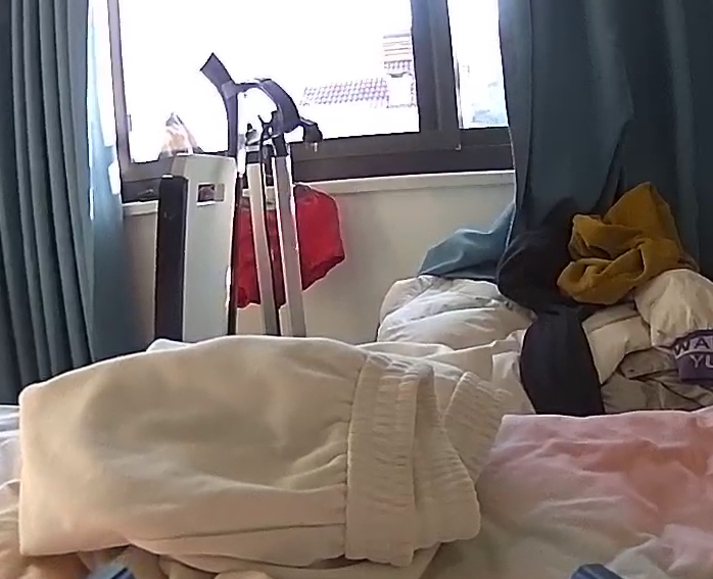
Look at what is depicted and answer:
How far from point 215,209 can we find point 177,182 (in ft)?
0.575

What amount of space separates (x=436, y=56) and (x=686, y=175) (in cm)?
65.2

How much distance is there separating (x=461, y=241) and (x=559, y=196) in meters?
0.223

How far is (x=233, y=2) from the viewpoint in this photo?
6.083 feet

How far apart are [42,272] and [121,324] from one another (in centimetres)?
24.0

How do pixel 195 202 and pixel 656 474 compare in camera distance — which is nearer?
pixel 656 474

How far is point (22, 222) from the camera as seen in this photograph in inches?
70.20

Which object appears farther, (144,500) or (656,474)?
(656,474)

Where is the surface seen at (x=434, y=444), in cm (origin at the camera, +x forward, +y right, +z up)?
(46.4, 4.9, -9.5)

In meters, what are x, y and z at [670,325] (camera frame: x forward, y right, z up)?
(1.127, 0.491, -0.046)

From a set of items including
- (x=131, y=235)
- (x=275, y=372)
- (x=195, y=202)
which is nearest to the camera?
(x=275, y=372)

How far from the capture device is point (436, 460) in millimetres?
458

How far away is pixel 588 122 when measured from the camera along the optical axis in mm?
1512

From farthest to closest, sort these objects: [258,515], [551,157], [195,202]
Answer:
[551,157]
[195,202]
[258,515]

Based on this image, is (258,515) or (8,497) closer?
(258,515)

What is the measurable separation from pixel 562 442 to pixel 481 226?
1128 mm

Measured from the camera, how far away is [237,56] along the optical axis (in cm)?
187.1

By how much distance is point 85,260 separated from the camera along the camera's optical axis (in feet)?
5.801

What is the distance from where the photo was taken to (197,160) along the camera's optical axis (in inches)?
42.86

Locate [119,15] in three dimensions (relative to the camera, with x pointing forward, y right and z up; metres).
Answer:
(1.862, -0.617, 0.737)

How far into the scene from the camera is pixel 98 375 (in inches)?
20.61

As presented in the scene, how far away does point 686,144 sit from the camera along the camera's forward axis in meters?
1.517

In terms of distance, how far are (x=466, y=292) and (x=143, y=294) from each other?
854 mm
